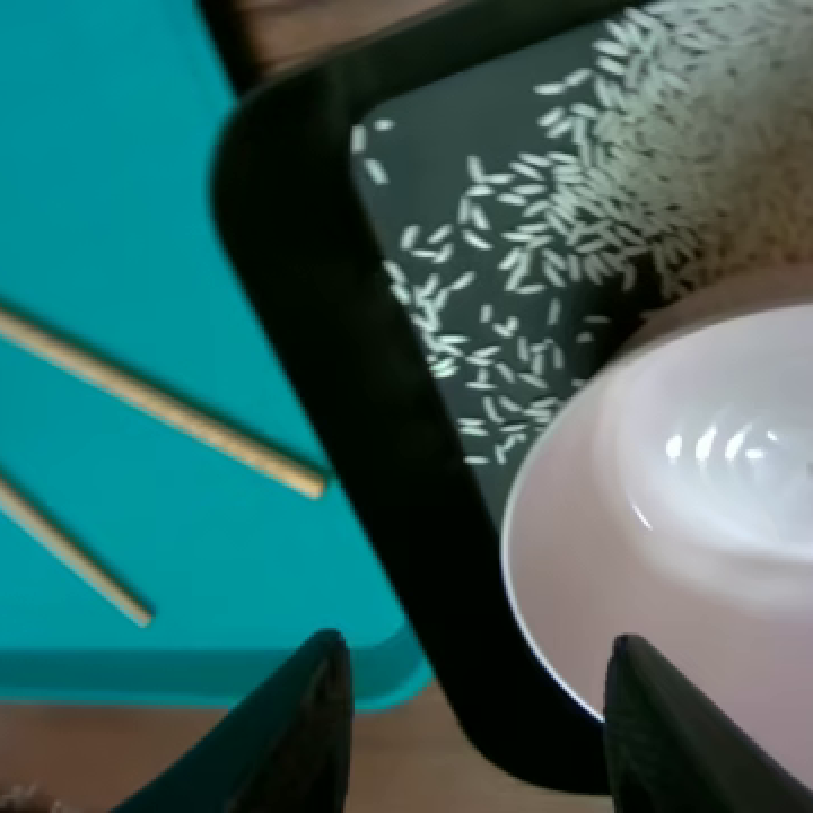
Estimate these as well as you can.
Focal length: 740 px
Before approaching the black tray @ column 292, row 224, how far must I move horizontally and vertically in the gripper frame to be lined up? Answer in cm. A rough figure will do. left: 4 and up: 4
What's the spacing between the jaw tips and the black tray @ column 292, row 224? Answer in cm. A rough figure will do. 10
